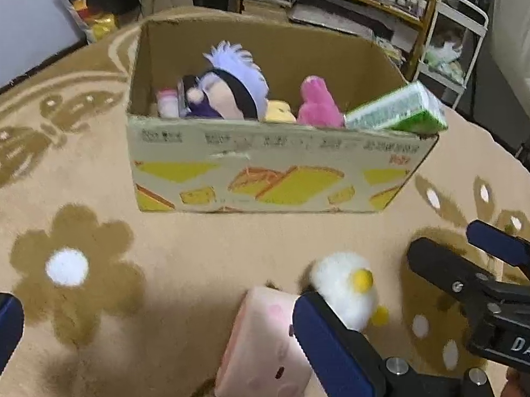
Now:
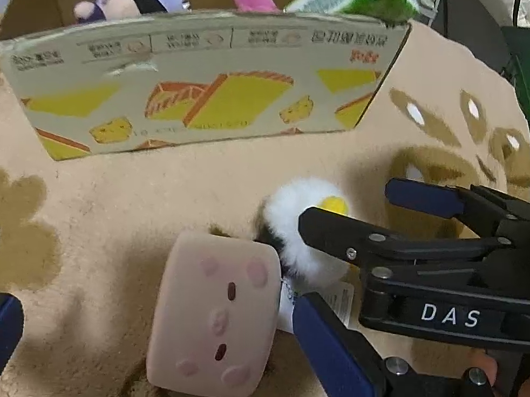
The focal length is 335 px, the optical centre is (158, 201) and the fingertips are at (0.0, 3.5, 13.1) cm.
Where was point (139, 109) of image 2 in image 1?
[225, 183]
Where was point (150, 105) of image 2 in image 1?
[235, 182]
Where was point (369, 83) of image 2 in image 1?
[399, 178]
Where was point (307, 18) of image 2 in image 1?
[364, 133]
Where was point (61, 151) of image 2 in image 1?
[149, 204]
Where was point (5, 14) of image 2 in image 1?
[131, 86]
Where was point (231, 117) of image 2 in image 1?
[292, 196]
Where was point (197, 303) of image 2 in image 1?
[267, 336]
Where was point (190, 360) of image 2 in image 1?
[257, 377]
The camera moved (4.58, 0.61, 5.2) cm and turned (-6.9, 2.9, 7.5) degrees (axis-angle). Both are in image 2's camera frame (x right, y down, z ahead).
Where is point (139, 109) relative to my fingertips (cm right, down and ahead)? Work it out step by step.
Same point in image 1: (225, 183)
Lens distortion: small
Corrected for the turn = (225, 183) rotated by (6.9, -2.9, -7.5) degrees = (203, 135)
Disparity in x = 203 − 139 = 64 px
Pixels from centre = 203 − 158 = 45 px
Depth = (focal length × move right − pixels from centre × move ahead) ÷ disparity = (335 × 4.58 − 45 × 5.2) ÷ 64 = (1534.3 − 234) ÷ 64 = 1300.3 ÷ 64 = 20.3 cm
Right of the camera ≈ -1.2 cm
Down from the camera ≈ -5.8 cm
Offset = (right, down, depth) − fingertips = (-1.2, -5.8, 20.3) − (0.0, 3.5, 13.1) = (-1.2, -9.3, 7.2) cm
Between the fingers? no
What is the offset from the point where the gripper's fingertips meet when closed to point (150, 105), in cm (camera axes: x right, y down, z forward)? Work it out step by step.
Same point in image 1: (235, 182)
Lens distortion: small
Corrected for the turn = (235, 182) rotated by (6.9, -2.9, -7.5) degrees = (213, 133)
Disparity in x = 213 − 150 = 63 px
Pixels from centre = 213 − 158 = 55 px
Depth = (focal length × move right − pixels from centre × move ahead) ÷ disparity = (335 × 4.58 − 55 × 5.2) ÷ 63 = (1534.3 − 286) ÷ 63 = 1248.3 ÷ 63 = 19.8 cm
Right of the camera ≈ -0.5 cm
Down from the camera ≈ -5.9 cm
Offset = (right, down, depth) − fingertips = (-0.5, -5.9, 19.8) − (0.0, 3.5, 13.1) = (-0.5, -9.4, 6.7) cm
Between the fingers? no
